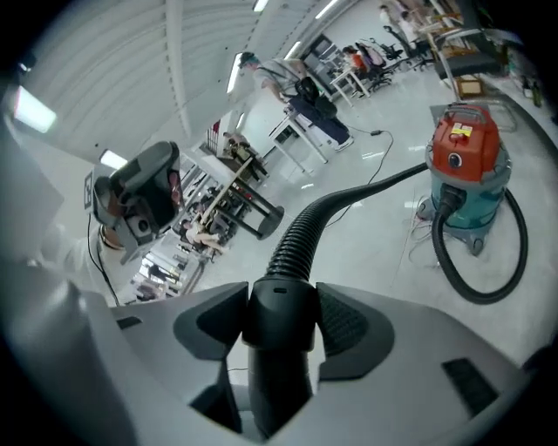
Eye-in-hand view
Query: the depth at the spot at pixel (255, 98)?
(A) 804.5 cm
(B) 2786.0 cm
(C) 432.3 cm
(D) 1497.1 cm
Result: C
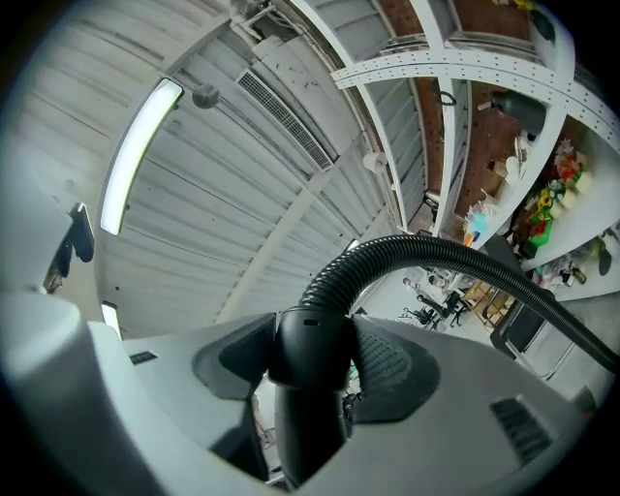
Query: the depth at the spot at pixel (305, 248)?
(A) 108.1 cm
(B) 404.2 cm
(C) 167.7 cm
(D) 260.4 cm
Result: D
